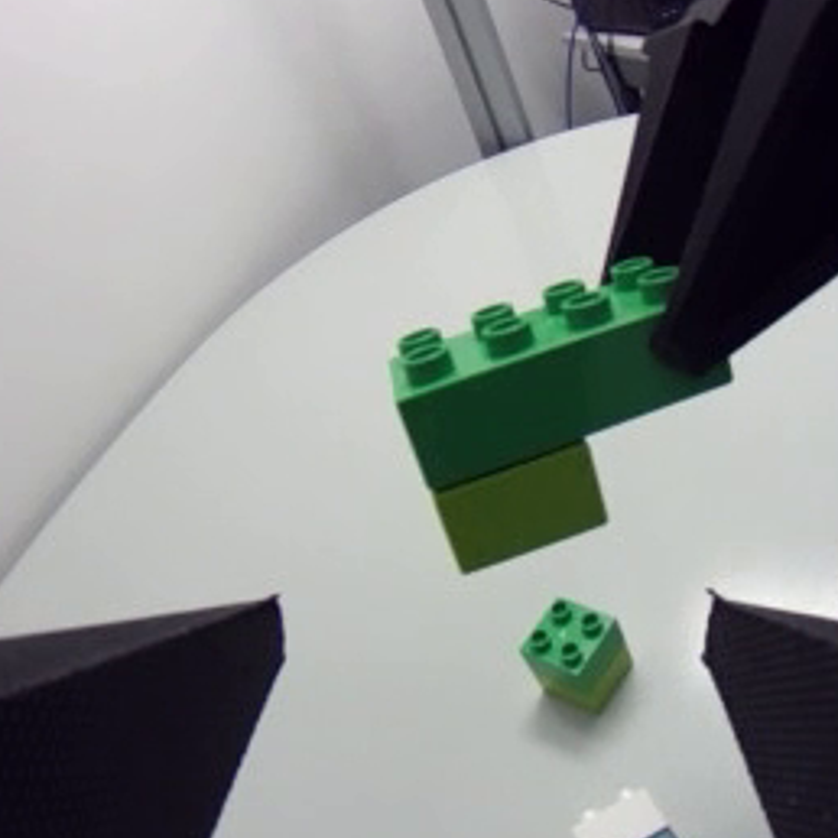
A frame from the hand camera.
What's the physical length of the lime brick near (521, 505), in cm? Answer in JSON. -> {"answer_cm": 3.1}
